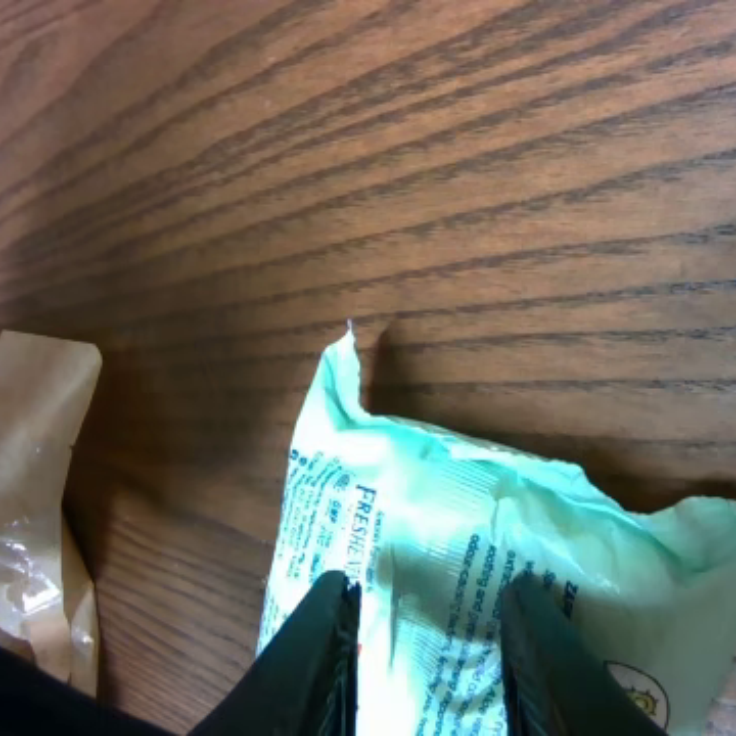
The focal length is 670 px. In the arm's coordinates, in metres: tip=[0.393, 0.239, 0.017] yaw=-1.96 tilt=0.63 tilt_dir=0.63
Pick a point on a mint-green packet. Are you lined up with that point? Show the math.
Mint-green packet: at (426, 510)
Going straight down, the gripper lands at: (464, 596)
Gap right in the picture ≈ -0.009 m
Gap up in the picture ≈ 0.011 m
Picture right, in the arm's axes = (cos(yaw), sin(yaw)) = (cos(-1.96), sin(-1.96)) = (-0.379, -0.925)
Picture up, in the arm's axes = (-sin(yaw), cos(yaw)) = (0.925, -0.379)
Move = gap right × picture right + gap up × picture up = -0.009 × (-0.379, -0.925) + 0.011 × (0.925, -0.379) = (0.014, 0.004) m
Target = tip + move = (0.393, 0.239) + (0.014, 0.004) = (0.407, 0.243) m
Length of the move = √(0.014² + 0.004²) = 0.015 m
Lined up (within 0.02 m)? 0.015 < 0.02, so yes
